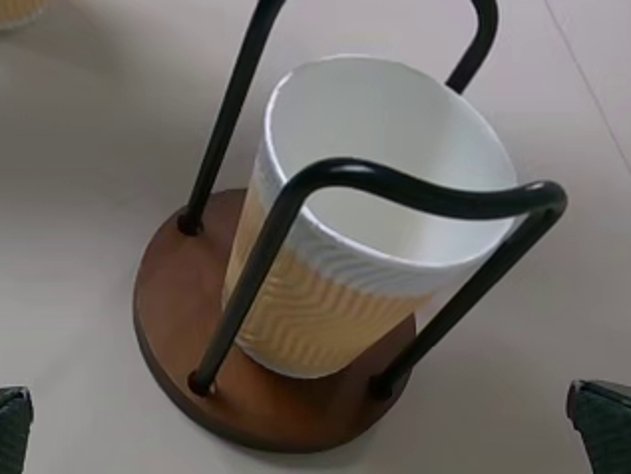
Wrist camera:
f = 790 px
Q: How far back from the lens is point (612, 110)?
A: 431 mm.
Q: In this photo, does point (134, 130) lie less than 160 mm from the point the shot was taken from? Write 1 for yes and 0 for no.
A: 0
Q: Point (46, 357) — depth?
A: 255 mm.
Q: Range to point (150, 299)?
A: 260 mm.
